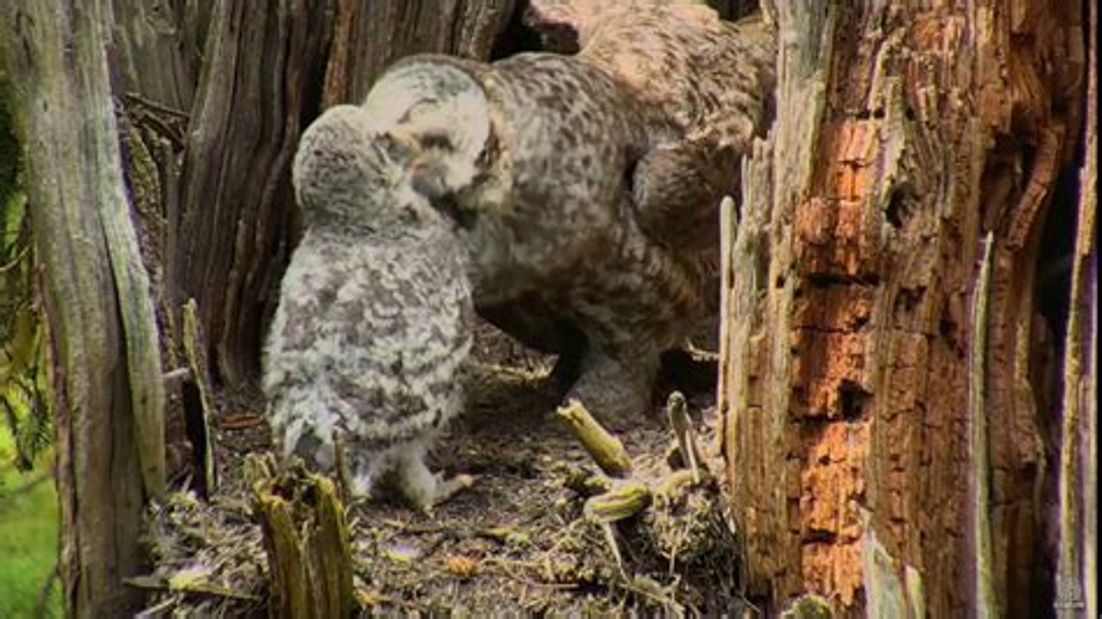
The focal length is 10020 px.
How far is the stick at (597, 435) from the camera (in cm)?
708.7
